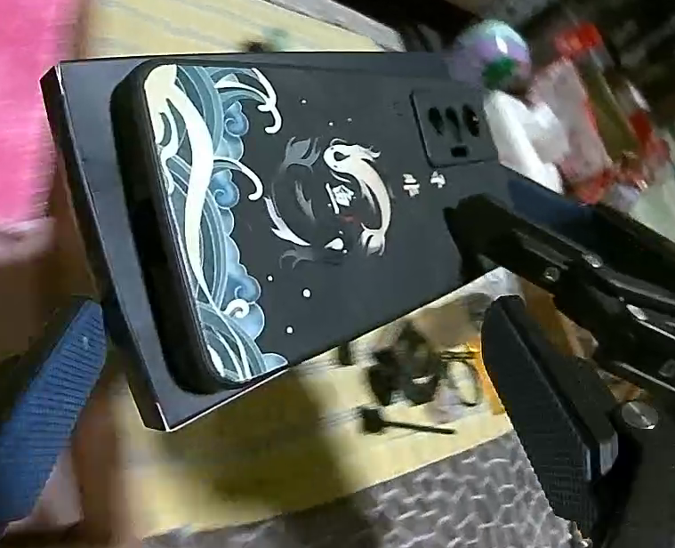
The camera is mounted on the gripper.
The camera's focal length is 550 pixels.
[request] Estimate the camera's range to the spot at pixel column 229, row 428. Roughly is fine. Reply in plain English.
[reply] In this image, the depth of the spot at pixel column 229, row 428 is roughly 37 centimeters.
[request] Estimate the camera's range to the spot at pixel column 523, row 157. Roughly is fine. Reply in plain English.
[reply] In this image, the depth of the spot at pixel column 523, row 157 is roughly 72 centimeters.
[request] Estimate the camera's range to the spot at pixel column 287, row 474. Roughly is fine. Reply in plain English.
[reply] In this image, the depth of the spot at pixel column 287, row 474 is roughly 39 centimeters.
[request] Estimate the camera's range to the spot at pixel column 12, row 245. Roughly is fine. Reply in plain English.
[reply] In this image, the depth of the spot at pixel column 12, row 245 is roughly 27 centimeters.
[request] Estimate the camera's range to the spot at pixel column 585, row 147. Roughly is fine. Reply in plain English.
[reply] In this image, the depth of the spot at pixel column 585, row 147 is roughly 74 centimeters.
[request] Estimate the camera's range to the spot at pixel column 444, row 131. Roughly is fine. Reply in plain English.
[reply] In this image, the depth of the spot at pixel column 444, row 131 is roughly 18 centimeters.
